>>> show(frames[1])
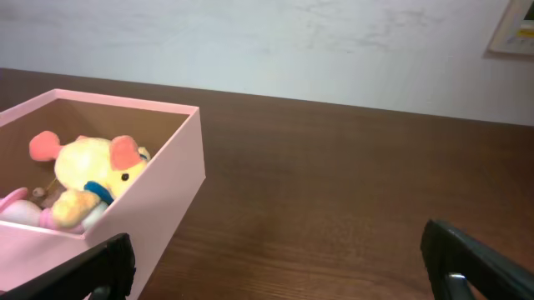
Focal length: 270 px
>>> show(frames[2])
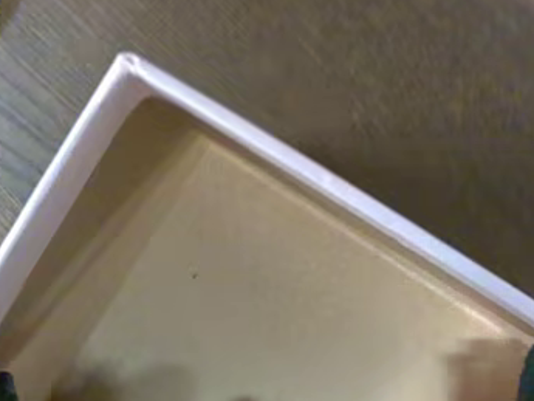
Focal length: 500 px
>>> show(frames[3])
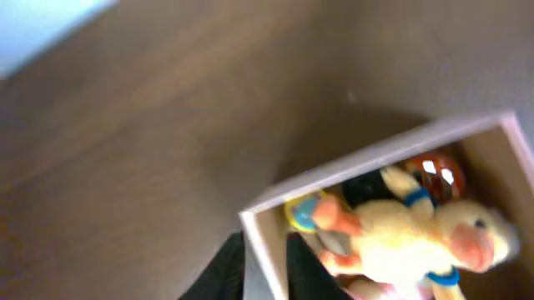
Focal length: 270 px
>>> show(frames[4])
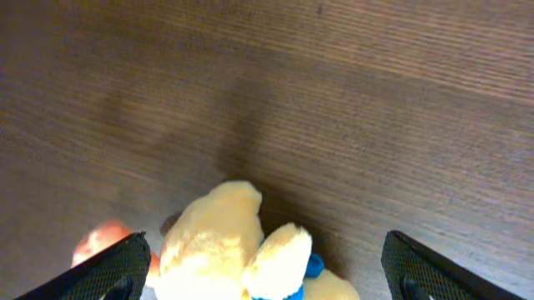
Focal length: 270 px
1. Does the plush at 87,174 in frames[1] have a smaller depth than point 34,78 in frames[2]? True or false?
false
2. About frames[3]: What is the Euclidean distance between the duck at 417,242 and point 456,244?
roughly 0.024 m
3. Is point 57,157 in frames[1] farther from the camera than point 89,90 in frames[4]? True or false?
true
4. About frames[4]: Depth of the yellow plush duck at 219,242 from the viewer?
roughly 0.133 m
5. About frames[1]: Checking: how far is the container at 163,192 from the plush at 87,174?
roughly 0.074 m
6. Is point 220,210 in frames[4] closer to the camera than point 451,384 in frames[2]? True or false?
true
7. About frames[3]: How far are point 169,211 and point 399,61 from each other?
roughly 0.309 m
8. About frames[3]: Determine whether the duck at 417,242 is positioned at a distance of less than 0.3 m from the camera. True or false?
true
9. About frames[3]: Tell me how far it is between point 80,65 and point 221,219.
roughly 0.278 m
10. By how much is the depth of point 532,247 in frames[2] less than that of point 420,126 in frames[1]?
0.347 m
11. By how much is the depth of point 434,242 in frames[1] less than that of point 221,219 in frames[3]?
0.237 m
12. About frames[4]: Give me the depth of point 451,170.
roughly 0.153 m
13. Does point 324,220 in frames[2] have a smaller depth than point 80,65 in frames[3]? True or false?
true
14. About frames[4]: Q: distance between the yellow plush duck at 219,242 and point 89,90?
roughly 0.160 m
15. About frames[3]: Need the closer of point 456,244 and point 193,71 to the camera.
point 456,244
